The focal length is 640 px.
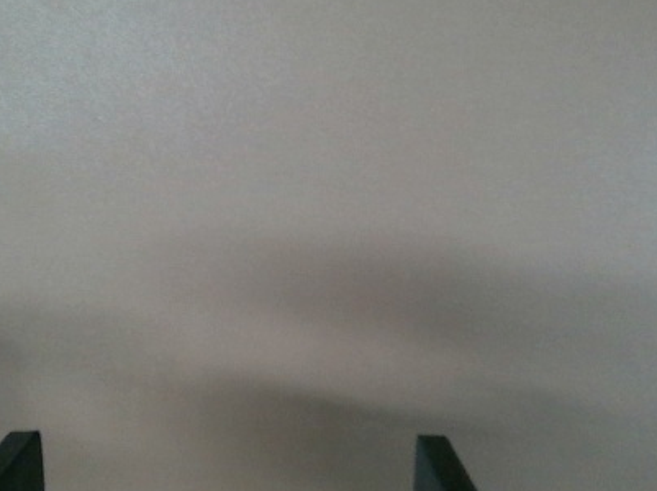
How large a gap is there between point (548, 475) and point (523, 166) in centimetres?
13.7

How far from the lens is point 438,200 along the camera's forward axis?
0.27 meters

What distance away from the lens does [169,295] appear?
10.71 inches

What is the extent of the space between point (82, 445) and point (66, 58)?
17.1cm

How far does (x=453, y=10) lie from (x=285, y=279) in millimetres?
132

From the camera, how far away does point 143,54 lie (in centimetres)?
25.7

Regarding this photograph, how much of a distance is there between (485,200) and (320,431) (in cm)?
12.3

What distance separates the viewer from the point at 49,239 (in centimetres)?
26.6

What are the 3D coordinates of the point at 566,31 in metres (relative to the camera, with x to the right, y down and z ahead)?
(0.097, -0.088, 0.265)

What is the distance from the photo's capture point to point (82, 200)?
264mm

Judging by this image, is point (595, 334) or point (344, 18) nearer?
point (344, 18)

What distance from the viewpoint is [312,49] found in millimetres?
261

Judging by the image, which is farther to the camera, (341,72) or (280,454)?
(280,454)

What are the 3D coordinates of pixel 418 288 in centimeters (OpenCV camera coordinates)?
(3.8, 1.8, 27.7)

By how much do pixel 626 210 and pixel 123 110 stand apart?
0.710ft

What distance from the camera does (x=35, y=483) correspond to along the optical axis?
143 mm

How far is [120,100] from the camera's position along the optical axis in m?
0.26

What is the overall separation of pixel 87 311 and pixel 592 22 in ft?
0.81

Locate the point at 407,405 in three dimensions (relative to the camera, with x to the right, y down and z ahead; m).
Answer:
(0.034, 0.070, 0.284)

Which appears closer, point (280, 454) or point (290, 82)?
point (290, 82)

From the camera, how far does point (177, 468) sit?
11.14 inches
